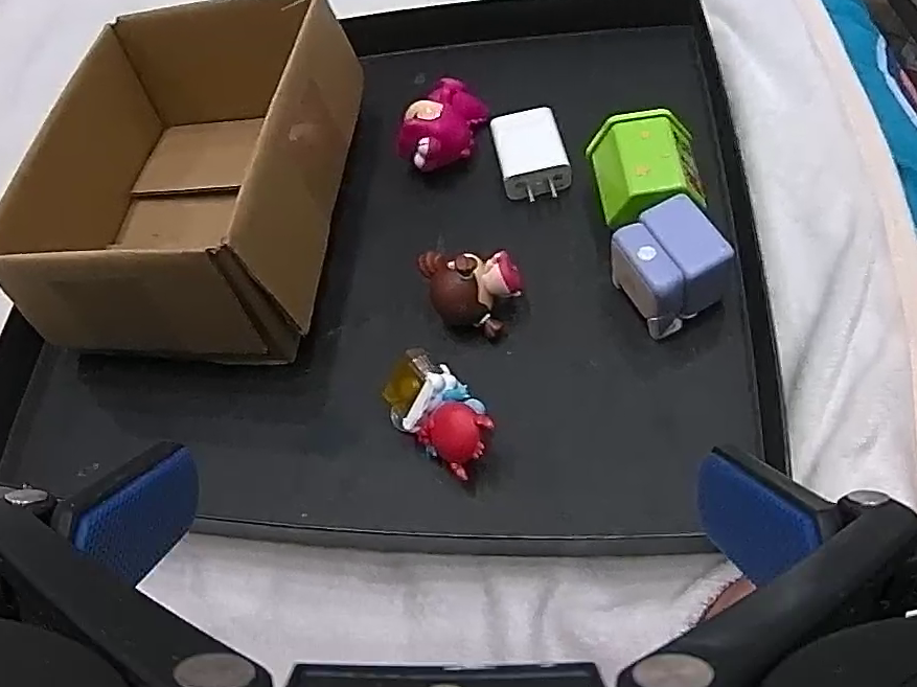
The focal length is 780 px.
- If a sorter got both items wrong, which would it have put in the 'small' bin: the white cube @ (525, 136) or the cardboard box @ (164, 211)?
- the cardboard box
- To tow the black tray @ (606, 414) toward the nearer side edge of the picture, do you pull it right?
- yes
